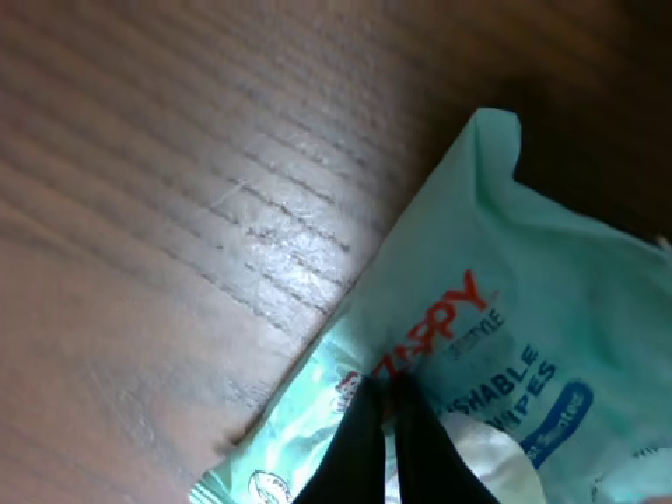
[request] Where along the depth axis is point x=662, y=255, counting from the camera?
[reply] 3.3 in from the camera.
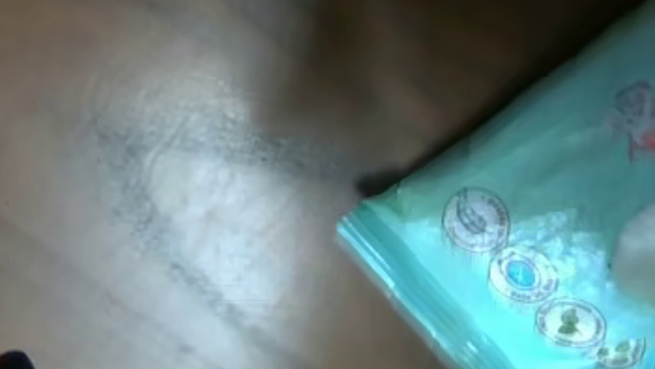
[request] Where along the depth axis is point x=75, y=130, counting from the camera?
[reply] 6.2 in from the camera.
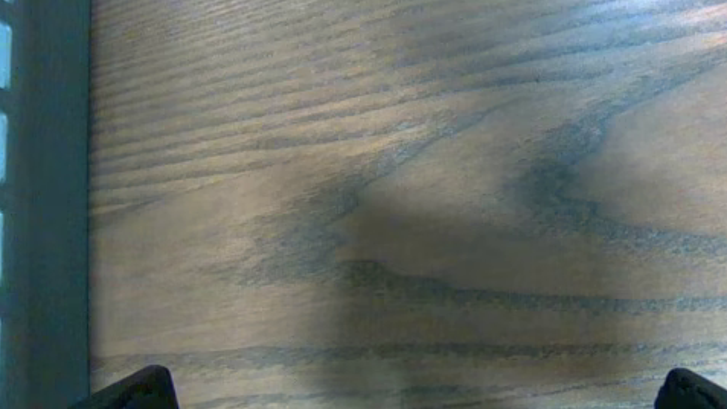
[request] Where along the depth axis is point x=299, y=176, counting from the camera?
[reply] 7.9 in from the camera.
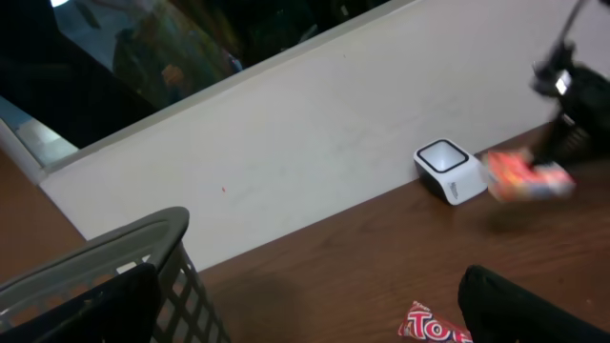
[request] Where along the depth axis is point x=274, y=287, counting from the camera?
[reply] 23.4 in from the camera.
